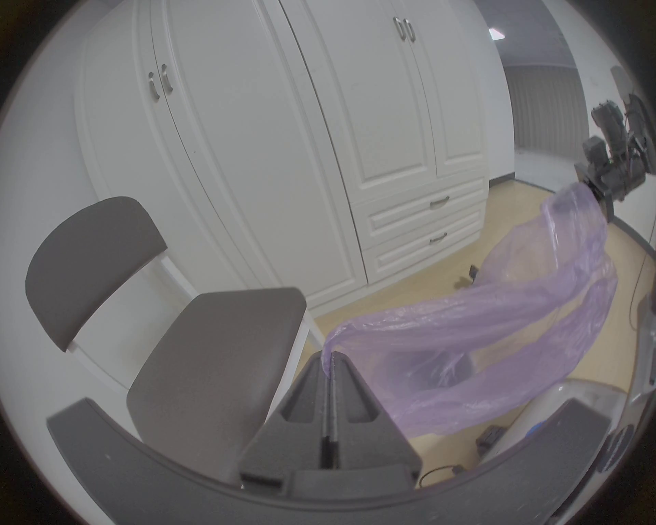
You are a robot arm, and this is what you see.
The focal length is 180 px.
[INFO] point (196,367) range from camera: 226 millimeters.
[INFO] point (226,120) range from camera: 355 millimeters.
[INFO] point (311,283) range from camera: 698 millimeters.
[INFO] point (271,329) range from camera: 260 millimeters.
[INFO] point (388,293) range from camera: 808 millimeters.
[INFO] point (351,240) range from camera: 646 millimeters.
